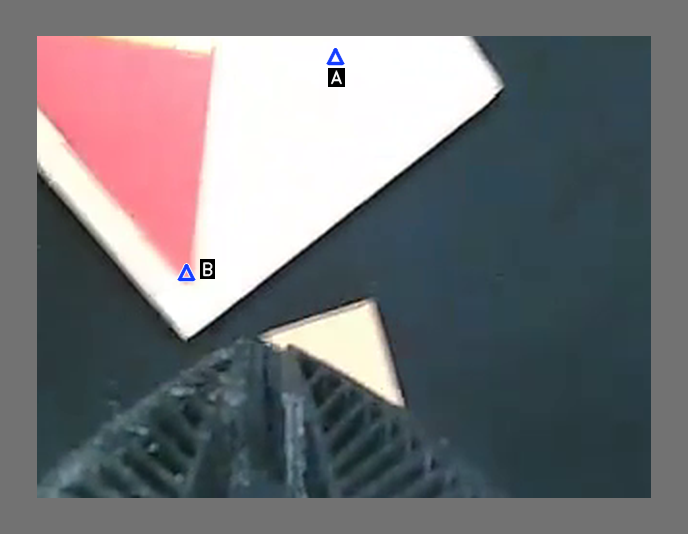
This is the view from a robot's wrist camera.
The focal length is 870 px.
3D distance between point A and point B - 8 centimetres
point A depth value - 26 centimetres
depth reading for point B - 26 centimetres
